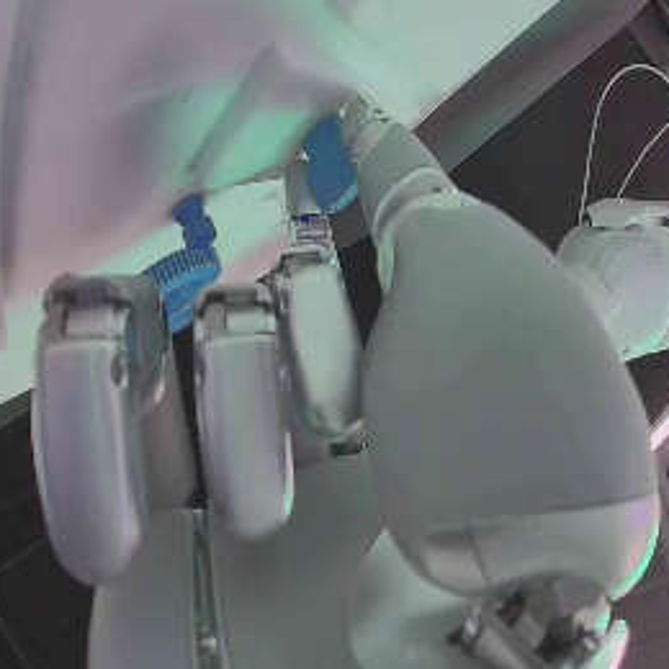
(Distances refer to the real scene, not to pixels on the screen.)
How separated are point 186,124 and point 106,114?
0.027 meters

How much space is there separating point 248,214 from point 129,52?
12.9 centimetres

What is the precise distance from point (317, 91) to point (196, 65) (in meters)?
0.050

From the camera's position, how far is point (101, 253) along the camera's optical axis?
0.386 feet

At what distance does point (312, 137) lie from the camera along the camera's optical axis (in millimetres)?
127

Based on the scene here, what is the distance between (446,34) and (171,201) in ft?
0.409

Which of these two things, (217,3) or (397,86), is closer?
(217,3)

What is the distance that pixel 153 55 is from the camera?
6.0 cm

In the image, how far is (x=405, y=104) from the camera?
0.159 m

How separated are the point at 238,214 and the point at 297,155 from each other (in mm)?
52

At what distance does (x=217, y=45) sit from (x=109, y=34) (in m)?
0.028

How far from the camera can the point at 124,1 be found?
4.5 cm

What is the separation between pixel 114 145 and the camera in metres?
0.076

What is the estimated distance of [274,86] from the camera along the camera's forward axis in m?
0.095

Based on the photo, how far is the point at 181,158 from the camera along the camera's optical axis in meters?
0.101

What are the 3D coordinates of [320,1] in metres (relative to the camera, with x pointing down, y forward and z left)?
(-0.069, 0.073, 0.006)

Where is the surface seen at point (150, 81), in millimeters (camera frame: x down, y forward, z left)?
(-44, 66, 45)

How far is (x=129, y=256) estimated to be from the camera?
135 mm

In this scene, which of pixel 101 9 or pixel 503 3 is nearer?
pixel 101 9

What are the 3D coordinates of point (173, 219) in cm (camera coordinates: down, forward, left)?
(-3.6, 13.6, 6.8)

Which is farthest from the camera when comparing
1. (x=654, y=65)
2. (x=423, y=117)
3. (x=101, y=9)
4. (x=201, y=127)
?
(x=654, y=65)

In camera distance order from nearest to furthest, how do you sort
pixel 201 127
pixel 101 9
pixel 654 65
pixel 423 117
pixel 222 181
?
pixel 101 9
pixel 201 127
pixel 222 181
pixel 423 117
pixel 654 65

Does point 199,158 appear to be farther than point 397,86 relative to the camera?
No
